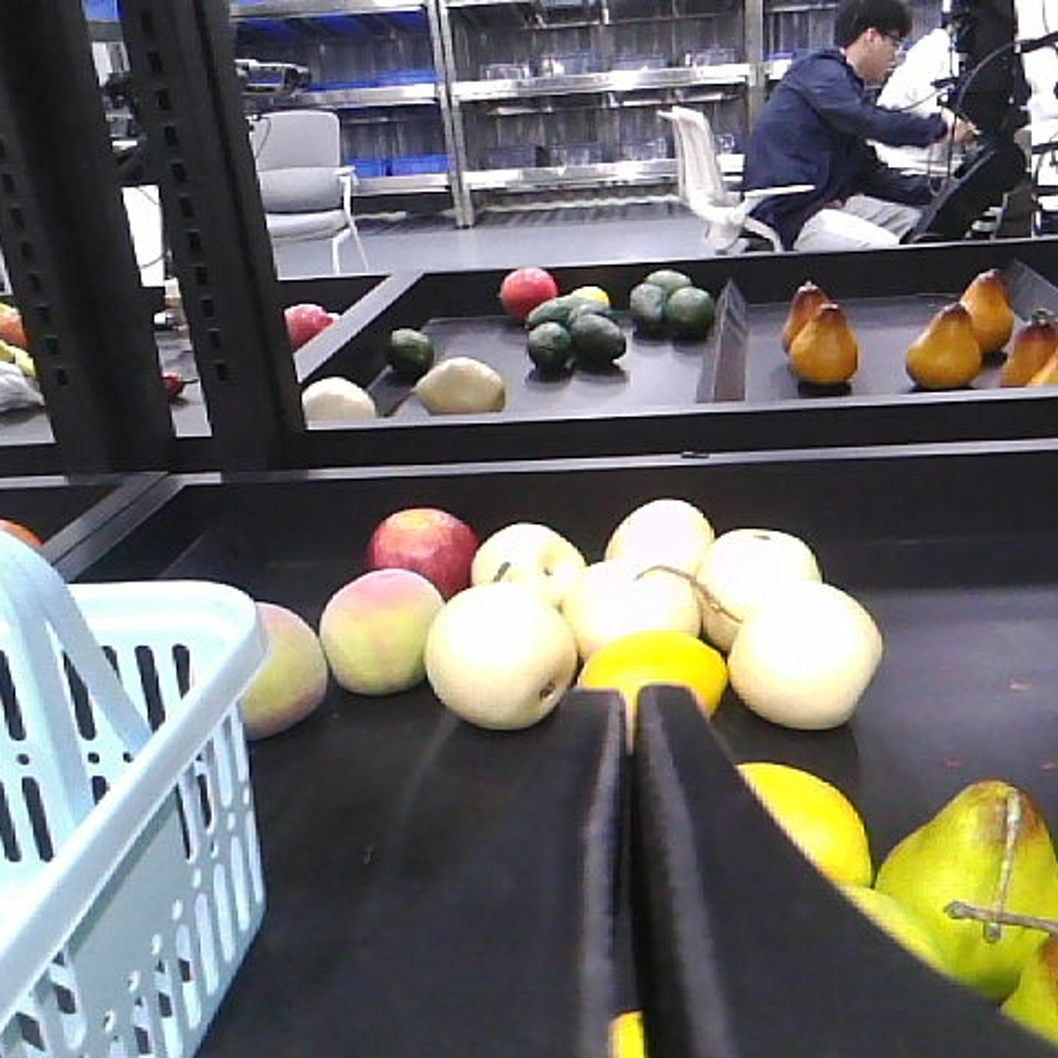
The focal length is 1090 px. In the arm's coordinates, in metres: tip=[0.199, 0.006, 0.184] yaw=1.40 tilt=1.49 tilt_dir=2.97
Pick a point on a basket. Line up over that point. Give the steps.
Basket: pixel (76, 816)
Where the gripper would land: below the picture
Error right in the picture: about -0.161 m
Error up in the picture: about 0.158 m
Picture right, in the arm's axes = (cos(yaw), sin(yaw)) = (cos(1.40), sin(1.40)) = (0.170, 0.985)
Picture up, in the arm's axes = (-sin(yaw), cos(yaw)) = (-0.985, 0.170)
Move = error right * picture right + error up * picture up = -0.161 * (0.170, 0.985) + 0.158 * (-0.985, 0.170) = (-0.183, -0.132) m
Goal = tip + move = (0.199, 0.006) + (-0.183, -0.132) = (0.016, -0.126) m
Distance to move = sqrt((-0.183)^2 + (-0.132)^2) = 0.226 m
Lined up already (within 0.02 m)? 0.226 >= 0.02, so no
